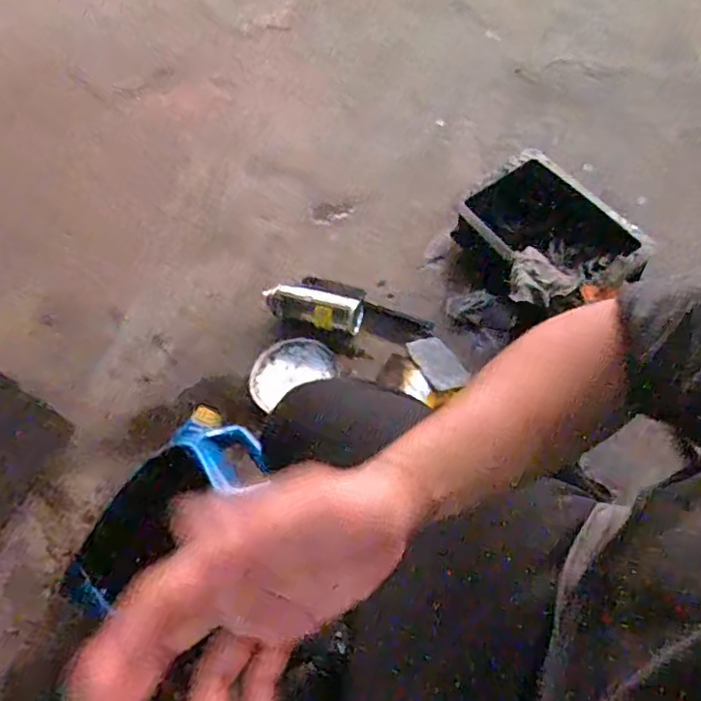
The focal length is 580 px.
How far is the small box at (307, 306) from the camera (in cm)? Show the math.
Opposite edges: (262, 294), (362, 319)
Physical size ≈ 18.8 cm
Size in pixels = √((362 − 262)² + (319 − 294)²) = 103 px
Depth = focal length × physical size ÷ size in pixels = 580 × 18.8 ÷ 103 = 105.9 cm
